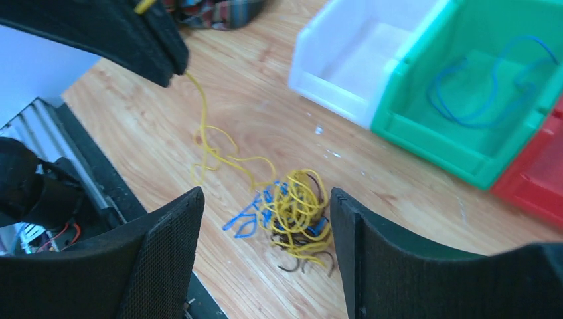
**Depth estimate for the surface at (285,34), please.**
17.8 in

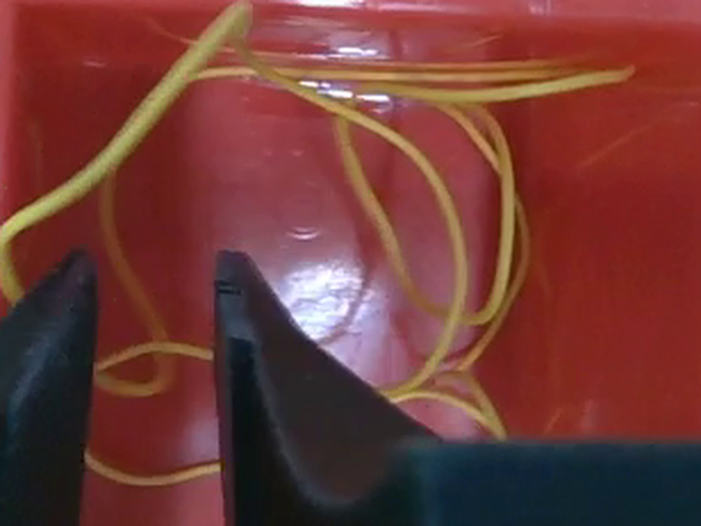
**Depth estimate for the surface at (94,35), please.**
5.5 in

